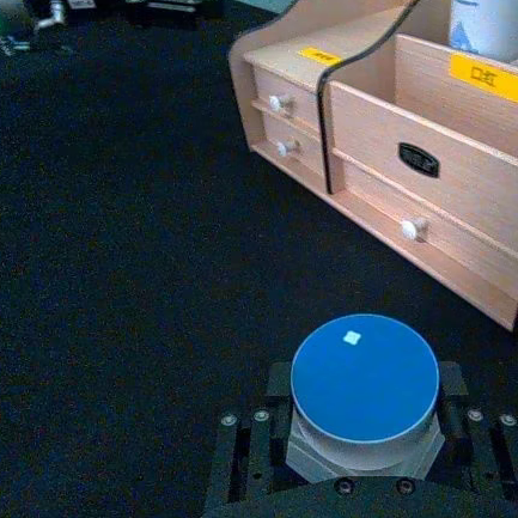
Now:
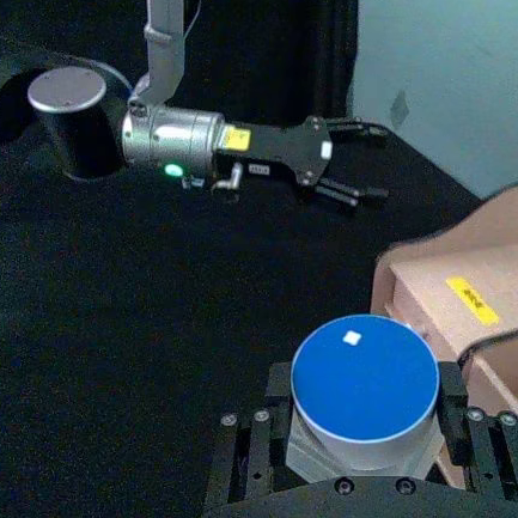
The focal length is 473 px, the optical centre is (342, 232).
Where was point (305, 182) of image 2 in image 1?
[135, 0]
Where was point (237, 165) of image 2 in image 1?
[55, 2]
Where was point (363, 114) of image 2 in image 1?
out of view
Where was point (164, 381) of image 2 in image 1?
[55, 230]
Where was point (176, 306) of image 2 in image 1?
[46, 177]
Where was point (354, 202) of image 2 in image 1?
[191, 9]
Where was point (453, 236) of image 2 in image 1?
[294, 16]
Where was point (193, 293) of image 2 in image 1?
[61, 163]
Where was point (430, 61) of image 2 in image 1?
out of view
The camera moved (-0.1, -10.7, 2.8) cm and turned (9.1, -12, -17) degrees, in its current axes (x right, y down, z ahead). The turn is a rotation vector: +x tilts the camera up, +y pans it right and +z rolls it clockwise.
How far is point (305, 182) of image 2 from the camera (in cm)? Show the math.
Same point in image 1: (135, 0)
Lens distortion: small
Corrected for the turn = (135, 0) rotated by (-9.1, 12, 17) degrees = (309, 65)
Shift in y = 65 - 182 = -117 px
Pixels from centre = 65 - 232 = -167 px
Depth = (focal length × move down - pixels from centre × move ahead) / shift = (473 × (-10.7) - (-167) × 2.8) / (-117) = (-5061.1 - (-467.6)) / (-117) = -4593.5 / (-117) = 39.3 cm
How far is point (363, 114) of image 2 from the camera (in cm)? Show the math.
Same point in image 1: out of view, so can't triangulate
Depth ≈ 101.5 cm
